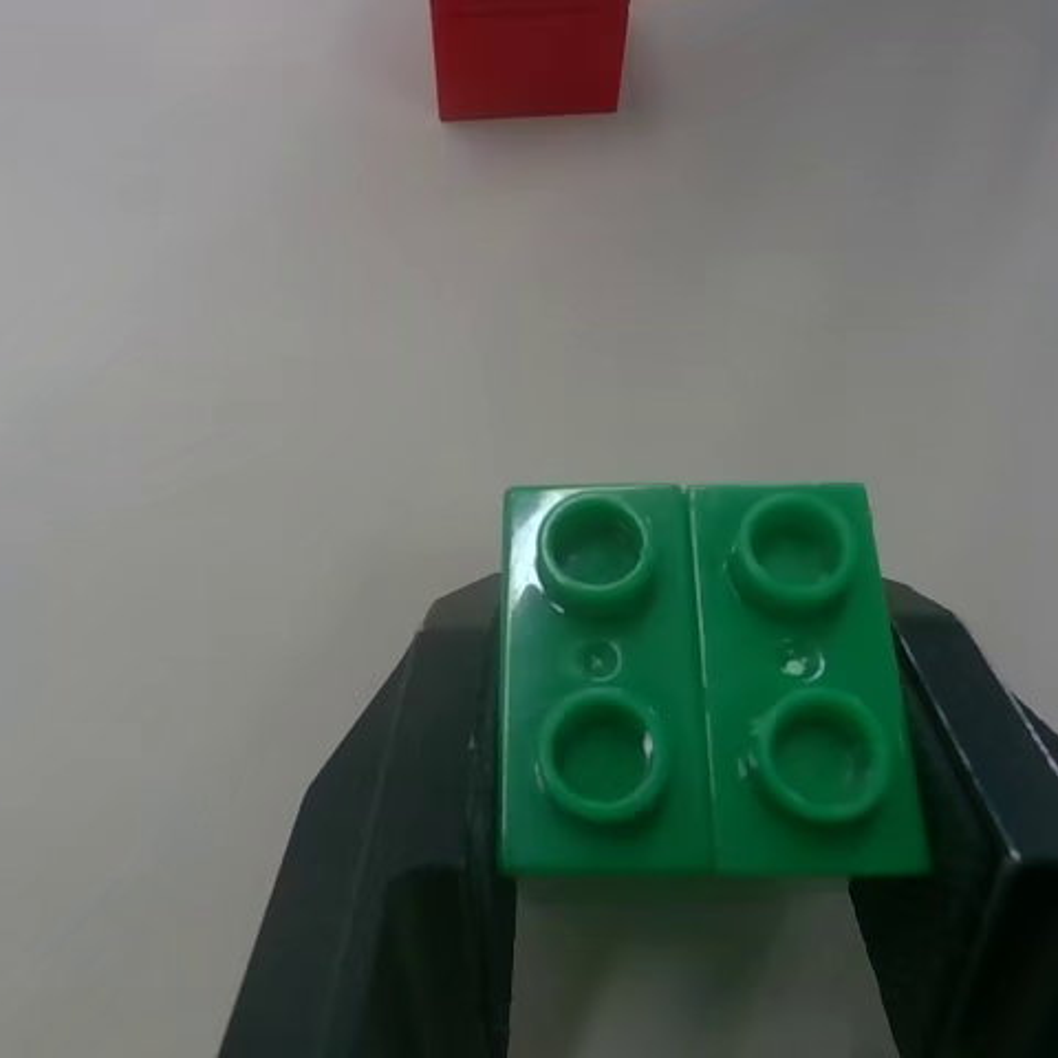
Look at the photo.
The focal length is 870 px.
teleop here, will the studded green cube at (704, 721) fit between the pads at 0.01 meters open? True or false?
false
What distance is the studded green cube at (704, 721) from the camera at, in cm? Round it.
7 centimeters.
